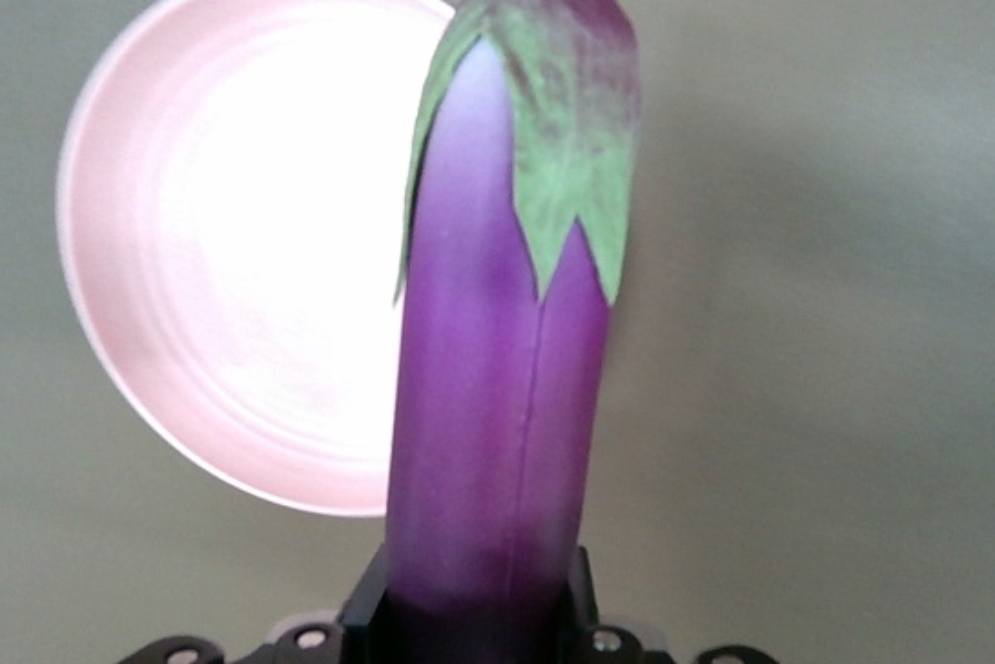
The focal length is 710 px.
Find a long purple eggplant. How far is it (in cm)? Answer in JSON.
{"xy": [523, 145], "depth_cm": 9.6}
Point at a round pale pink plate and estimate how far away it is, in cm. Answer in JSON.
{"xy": [235, 155], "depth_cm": 26.4}
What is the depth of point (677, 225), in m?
0.256
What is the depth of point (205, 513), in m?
0.317
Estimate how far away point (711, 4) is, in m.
0.233
